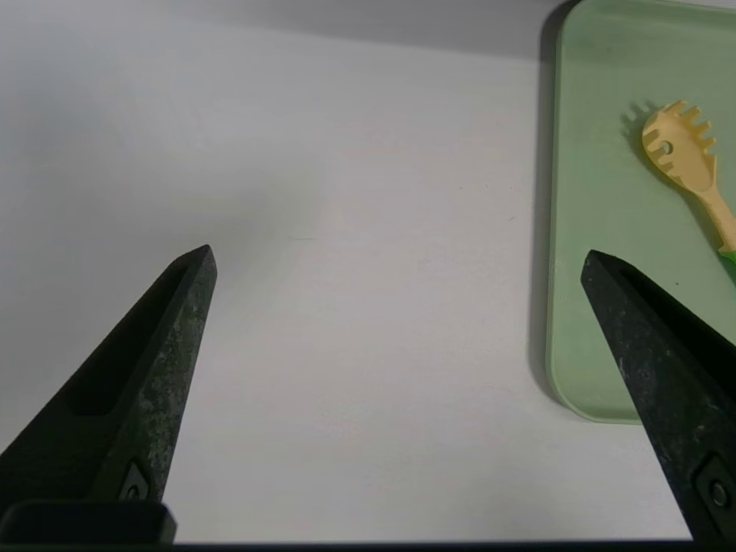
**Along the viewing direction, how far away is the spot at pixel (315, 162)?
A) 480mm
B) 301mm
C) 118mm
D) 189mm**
B

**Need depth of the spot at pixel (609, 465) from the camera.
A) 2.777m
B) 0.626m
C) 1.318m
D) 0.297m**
D

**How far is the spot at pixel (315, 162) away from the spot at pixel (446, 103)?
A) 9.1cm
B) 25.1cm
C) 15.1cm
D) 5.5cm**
A

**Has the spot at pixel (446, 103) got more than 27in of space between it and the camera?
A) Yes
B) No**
B

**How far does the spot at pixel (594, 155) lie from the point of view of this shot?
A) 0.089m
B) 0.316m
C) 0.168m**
B

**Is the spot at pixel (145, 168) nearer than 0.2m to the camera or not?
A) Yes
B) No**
B

